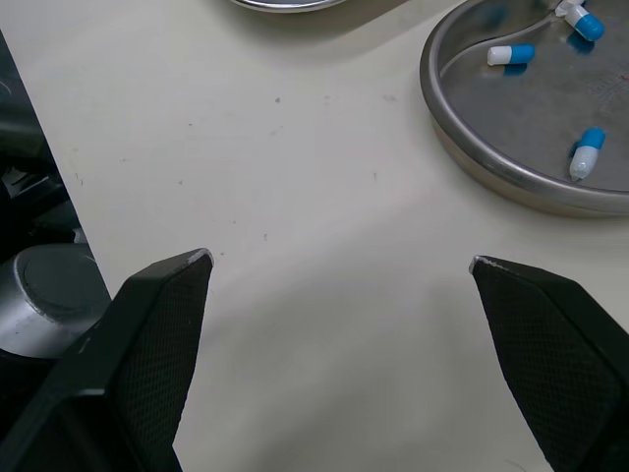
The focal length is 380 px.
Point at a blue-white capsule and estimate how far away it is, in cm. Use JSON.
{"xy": [521, 53], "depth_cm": 16.2}
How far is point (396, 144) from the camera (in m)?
0.166
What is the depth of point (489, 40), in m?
0.169
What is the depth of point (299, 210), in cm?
15.8
